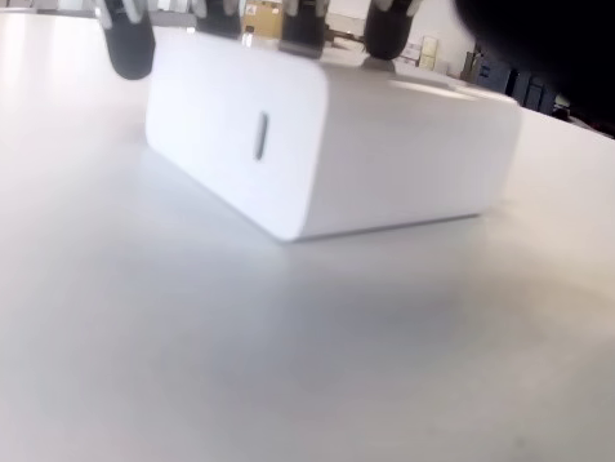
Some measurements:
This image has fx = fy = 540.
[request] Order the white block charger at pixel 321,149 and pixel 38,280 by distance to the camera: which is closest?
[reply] Pixel 38,280
